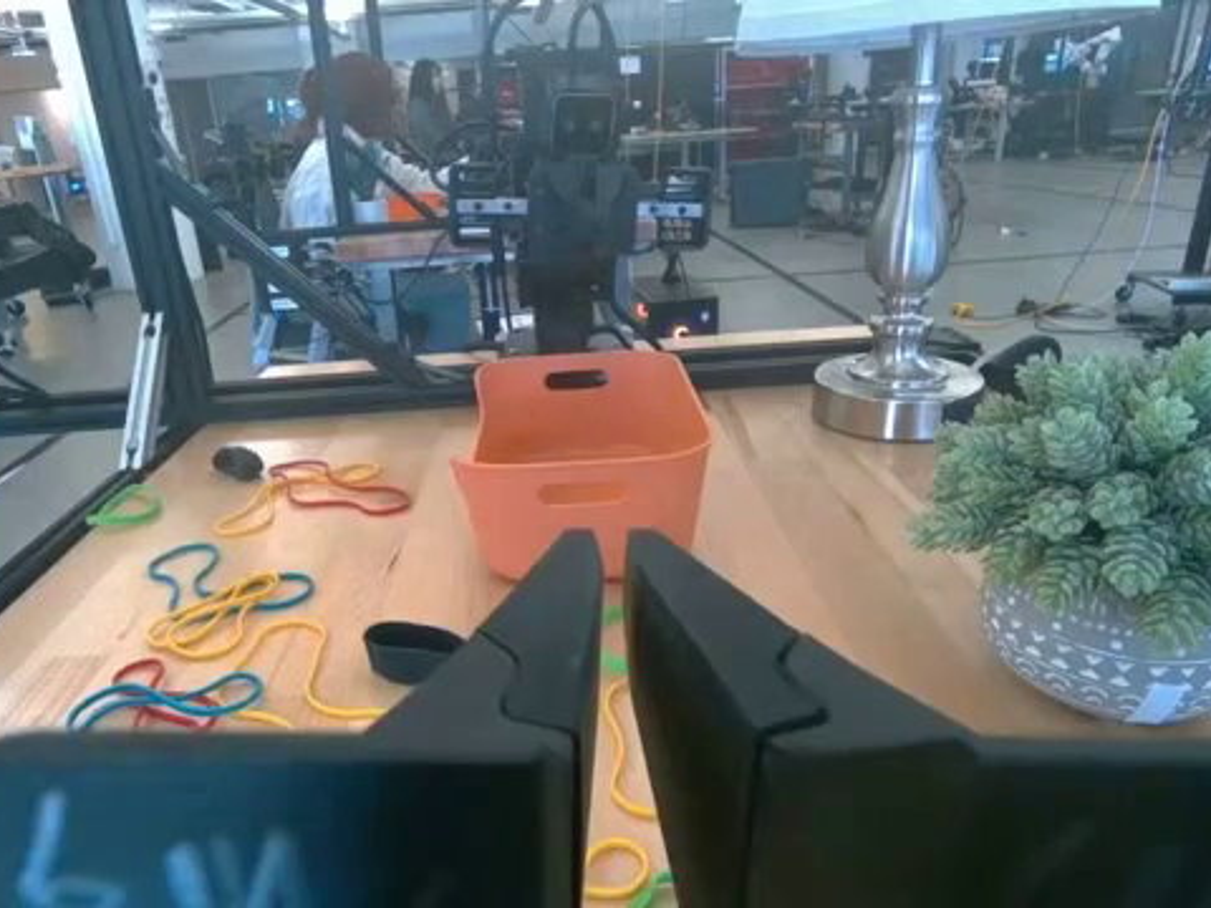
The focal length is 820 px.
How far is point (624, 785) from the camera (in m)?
0.32
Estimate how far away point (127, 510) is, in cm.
59.8
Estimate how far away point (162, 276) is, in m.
0.71
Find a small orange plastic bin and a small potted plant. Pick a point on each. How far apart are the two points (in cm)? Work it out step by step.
Small orange plastic bin: at (611, 412), depth ≈ 60.0 cm
Small potted plant: at (1139, 483), depth ≈ 28.4 cm
Difference across the image ≈ 15.7 cm
Depth difference = 60.0 - 28.4 = 31.6 cm
Total distance = √(difference across the image² + depth difference²) = √(15.7² + 31.6²) = 35.3 cm
